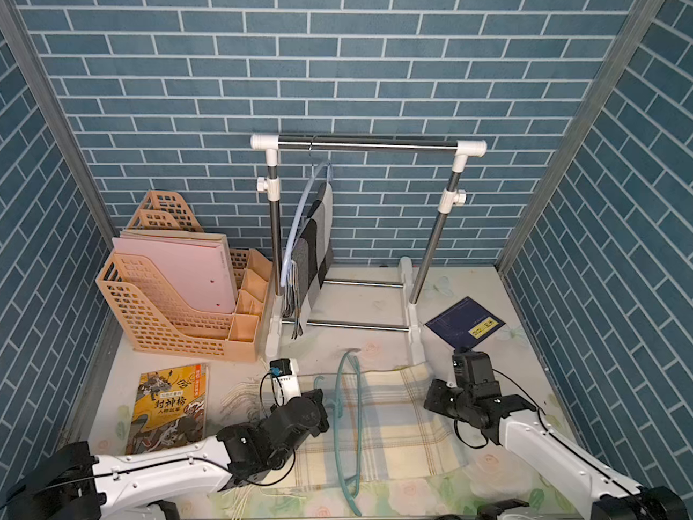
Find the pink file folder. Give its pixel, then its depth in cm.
(200, 276), 92.3 cm
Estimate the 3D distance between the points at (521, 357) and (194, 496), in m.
0.873
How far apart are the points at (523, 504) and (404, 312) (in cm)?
53.9
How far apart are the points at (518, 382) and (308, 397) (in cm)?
43.7
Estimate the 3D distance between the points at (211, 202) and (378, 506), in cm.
85.1
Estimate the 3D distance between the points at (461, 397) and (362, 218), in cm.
57.9
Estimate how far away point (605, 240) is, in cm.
86.0
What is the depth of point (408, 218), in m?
1.133
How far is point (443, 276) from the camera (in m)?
1.235
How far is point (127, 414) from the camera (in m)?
0.927
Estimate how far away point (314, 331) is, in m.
1.081
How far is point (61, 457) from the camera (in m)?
0.446
